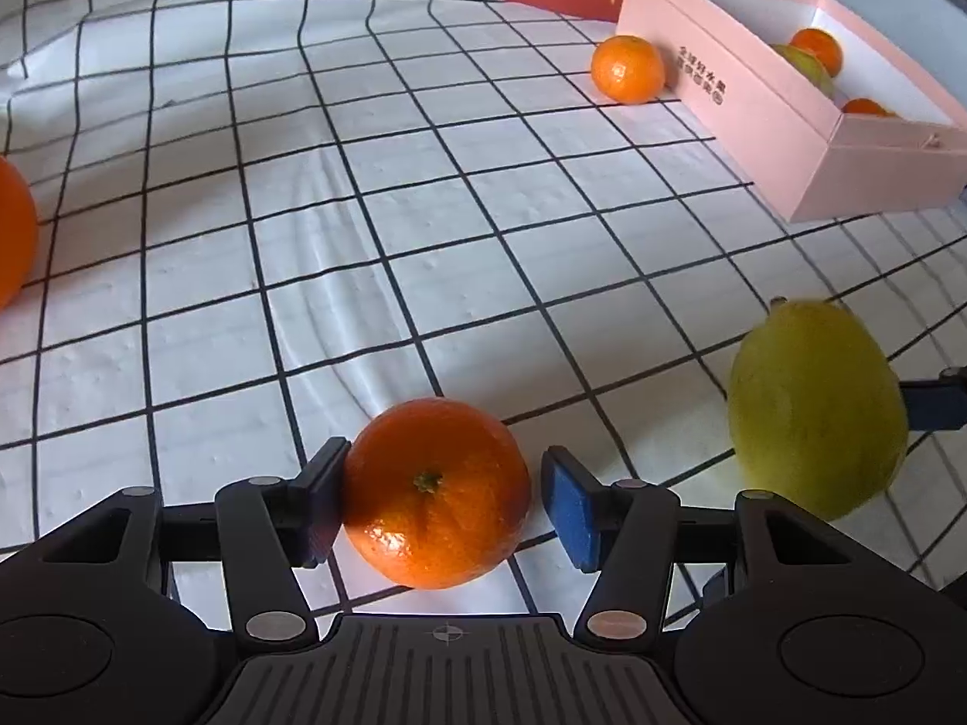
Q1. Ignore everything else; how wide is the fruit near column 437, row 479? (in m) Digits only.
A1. 0.043

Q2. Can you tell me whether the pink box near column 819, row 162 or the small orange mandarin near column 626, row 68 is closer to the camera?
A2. pink box

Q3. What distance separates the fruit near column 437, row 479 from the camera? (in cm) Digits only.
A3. 12.1

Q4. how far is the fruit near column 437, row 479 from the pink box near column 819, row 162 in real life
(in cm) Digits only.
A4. 22.5

